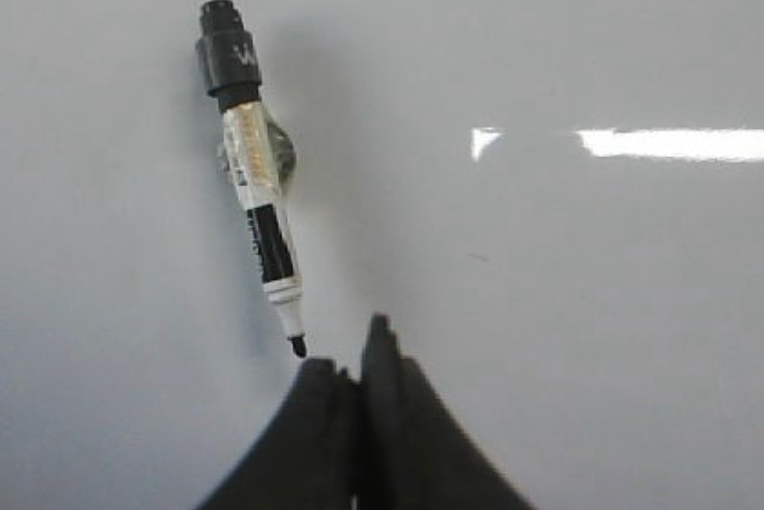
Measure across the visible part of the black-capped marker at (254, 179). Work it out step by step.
True size: about 1.6 cm
Opposite edges: (234, 184), (276, 174)
Size in the image = sqrt((276 - 234)^2 + (184 - 174)^2) = 43 px
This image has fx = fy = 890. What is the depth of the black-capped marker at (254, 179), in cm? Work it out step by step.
Depth = focal length * true size / size in the image = 890 * 1.6 / 43 = 33.1 cm
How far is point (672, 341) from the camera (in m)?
0.350
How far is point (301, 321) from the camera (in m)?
0.337
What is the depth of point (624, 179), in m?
0.352
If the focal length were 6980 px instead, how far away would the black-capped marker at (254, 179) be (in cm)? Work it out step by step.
Depth = focal length * true size / size in the image = 6980 * 1.6 / 43 = 259.7 cm
